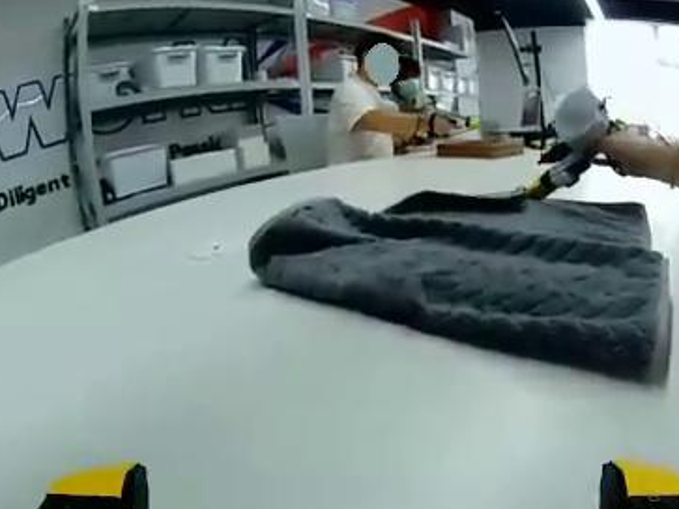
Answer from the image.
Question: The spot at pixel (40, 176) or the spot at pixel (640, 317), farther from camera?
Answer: The spot at pixel (40, 176).

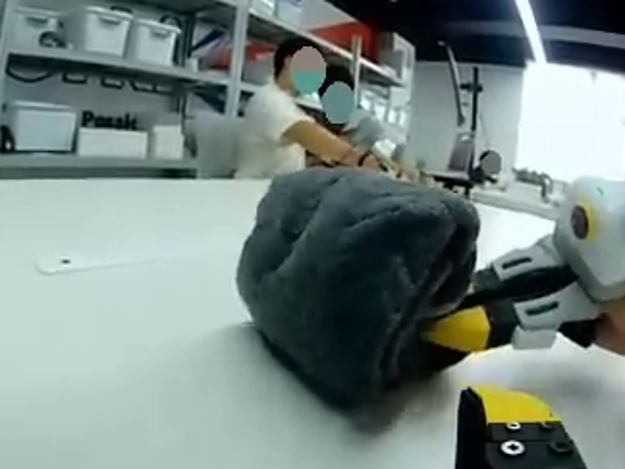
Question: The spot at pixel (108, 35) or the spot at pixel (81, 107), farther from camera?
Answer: The spot at pixel (81, 107).

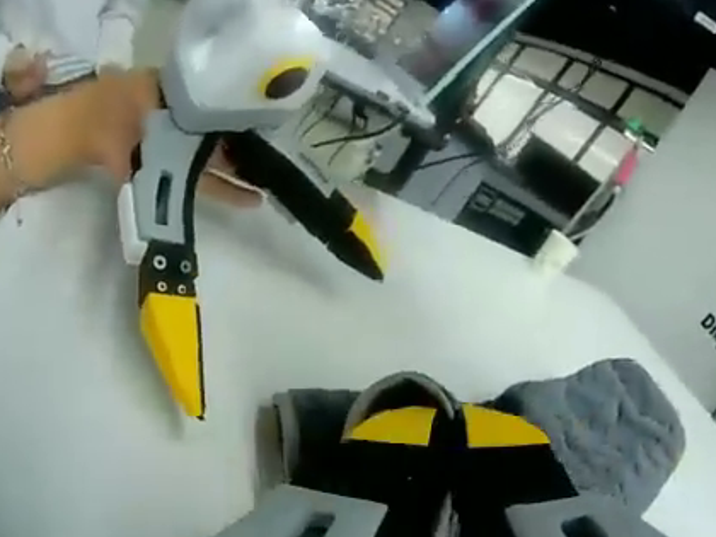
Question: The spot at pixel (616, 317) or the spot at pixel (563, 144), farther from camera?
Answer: The spot at pixel (563, 144).

